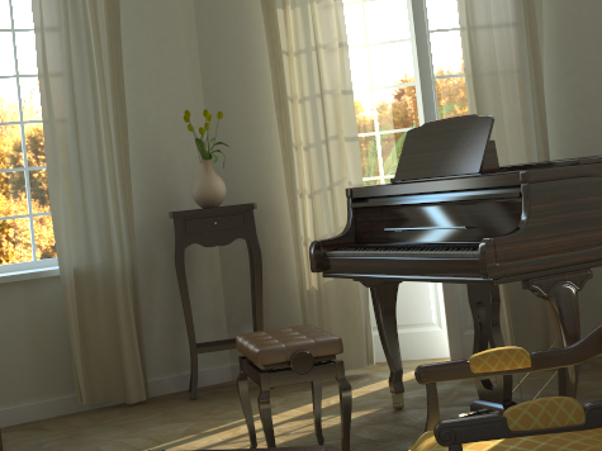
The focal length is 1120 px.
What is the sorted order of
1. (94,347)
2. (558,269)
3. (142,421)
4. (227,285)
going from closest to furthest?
1. (558,269)
2. (142,421)
3. (94,347)
4. (227,285)

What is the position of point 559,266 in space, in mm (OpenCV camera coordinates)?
(1052, 169, 4545)

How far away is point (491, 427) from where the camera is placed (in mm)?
2246

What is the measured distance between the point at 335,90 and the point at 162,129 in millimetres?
1142

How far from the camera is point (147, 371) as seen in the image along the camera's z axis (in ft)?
23.3

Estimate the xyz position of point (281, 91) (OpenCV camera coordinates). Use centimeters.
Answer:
(-12, -84, 700)

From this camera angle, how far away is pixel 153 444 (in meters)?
5.75

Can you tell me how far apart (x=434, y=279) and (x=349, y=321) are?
2218mm

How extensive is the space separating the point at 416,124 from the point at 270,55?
1.05 m

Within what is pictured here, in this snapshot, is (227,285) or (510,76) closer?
(510,76)

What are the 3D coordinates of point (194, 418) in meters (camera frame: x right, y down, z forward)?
(-0.57, 1.04, 6.27)

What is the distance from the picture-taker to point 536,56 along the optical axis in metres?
6.41

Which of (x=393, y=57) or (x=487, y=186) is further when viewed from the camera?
(x=393, y=57)

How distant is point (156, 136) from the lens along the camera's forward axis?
23.5ft

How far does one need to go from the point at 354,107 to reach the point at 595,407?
471 centimetres

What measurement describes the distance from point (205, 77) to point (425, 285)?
1.95 meters

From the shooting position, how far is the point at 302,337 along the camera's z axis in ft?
15.8

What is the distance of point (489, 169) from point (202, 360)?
299 cm

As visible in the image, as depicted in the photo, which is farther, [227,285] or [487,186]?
[227,285]

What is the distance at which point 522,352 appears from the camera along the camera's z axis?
9.54ft

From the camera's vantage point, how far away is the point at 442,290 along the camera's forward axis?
271 inches

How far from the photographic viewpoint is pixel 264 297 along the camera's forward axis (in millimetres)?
7263

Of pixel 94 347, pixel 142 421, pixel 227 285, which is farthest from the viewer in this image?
pixel 227 285
